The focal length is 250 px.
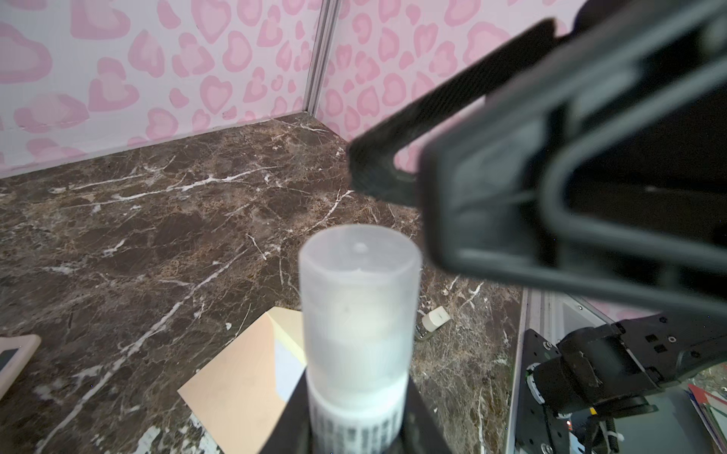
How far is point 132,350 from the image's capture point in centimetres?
26.5

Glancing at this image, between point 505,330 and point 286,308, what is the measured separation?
1.277 ft

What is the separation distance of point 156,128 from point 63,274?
306mm

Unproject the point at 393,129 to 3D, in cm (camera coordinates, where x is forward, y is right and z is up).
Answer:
(7.4, 1.2, 2.7)

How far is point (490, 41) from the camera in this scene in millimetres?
513

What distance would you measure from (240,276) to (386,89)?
557 mm

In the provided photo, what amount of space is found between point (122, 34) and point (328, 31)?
0.443 m

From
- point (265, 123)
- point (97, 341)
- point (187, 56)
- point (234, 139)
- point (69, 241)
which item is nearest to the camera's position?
point (97, 341)

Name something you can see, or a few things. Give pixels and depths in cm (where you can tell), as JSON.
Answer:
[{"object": "letter", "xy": [289, 369], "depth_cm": 30.0}, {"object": "white glue stick", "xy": [358, 314]}]

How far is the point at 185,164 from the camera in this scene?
0.456 m

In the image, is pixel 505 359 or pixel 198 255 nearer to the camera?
pixel 198 255

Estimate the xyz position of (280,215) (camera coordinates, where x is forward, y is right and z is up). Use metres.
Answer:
(0.453, -0.131, 0.018)

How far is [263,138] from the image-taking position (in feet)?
1.924

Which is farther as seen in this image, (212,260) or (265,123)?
(265,123)

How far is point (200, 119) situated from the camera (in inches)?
21.50

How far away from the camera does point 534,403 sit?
1.219 feet

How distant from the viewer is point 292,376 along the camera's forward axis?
29.7 cm

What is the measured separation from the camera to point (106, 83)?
39.3 cm
